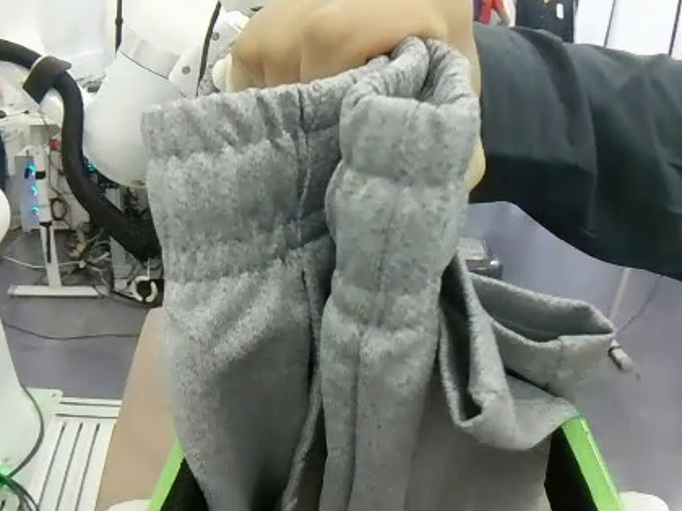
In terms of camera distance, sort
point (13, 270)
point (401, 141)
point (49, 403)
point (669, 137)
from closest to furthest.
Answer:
1. point (401, 141)
2. point (669, 137)
3. point (49, 403)
4. point (13, 270)

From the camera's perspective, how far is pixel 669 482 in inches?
66.77

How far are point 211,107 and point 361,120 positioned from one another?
0.091 ft

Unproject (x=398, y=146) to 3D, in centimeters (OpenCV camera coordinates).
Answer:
(0.9, -1.7, 9.2)

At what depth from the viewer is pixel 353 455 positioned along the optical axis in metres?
0.107

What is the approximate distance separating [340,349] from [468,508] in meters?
0.051

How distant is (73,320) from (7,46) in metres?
2.092

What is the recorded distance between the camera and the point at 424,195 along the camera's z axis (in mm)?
93

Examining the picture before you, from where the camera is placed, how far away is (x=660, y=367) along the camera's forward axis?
228.4cm

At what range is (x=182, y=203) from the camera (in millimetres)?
103

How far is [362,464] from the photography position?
0.345ft

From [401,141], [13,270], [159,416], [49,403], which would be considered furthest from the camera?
[13,270]

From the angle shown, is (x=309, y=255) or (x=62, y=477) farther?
(x=62, y=477)

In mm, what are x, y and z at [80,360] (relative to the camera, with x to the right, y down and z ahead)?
(-1029, 405, 2143)

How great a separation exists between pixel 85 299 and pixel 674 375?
8.672 feet

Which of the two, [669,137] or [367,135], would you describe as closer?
[367,135]

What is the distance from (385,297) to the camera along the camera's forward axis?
99 mm

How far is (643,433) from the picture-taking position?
1921 millimetres

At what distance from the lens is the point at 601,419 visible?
6.554ft

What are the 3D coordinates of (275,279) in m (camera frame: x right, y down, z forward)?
(-0.013, 0.005, 0.113)

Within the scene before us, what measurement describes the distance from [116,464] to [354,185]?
63.7 cm

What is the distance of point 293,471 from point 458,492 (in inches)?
1.41

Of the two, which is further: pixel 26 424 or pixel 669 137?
pixel 26 424
